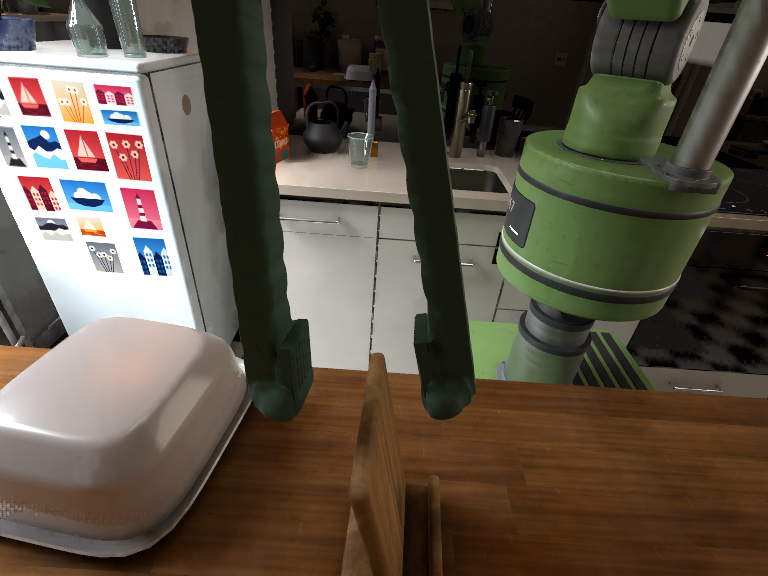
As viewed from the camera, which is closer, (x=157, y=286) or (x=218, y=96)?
(x=218, y=96)

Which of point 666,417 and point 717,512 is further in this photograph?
point 666,417

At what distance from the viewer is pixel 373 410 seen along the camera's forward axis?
228 mm

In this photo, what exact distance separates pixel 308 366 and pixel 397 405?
0.766 ft

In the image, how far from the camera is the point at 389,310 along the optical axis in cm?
133.6

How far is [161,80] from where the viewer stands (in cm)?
113.4

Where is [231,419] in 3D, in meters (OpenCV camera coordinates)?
(-0.147, 0.127, 0.394)

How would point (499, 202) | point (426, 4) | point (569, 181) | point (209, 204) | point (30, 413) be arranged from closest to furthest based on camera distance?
point (426, 4) → point (30, 413) → point (569, 181) → point (499, 202) → point (209, 204)

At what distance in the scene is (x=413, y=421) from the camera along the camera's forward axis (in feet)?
1.373

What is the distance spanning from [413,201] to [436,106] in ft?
0.117

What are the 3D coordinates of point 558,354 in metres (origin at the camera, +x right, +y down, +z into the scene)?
(0.386, 0.147, 0.905)

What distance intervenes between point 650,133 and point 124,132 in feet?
4.035

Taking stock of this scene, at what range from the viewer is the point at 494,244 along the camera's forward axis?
1194 mm

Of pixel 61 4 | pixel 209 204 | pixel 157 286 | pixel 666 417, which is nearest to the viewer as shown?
pixel 666 417

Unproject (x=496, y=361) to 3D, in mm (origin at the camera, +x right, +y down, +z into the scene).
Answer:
(312, 204, 1133)

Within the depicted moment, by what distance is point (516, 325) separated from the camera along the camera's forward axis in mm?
1277

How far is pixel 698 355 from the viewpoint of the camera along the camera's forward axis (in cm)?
140.3

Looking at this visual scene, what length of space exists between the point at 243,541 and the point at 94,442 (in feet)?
0.431

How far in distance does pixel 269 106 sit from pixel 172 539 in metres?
0.322

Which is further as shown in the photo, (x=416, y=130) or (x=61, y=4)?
(x=61, y=4)

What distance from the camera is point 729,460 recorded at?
0.405 meters

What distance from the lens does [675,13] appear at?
0.553 meters

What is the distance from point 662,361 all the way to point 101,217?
1901mm
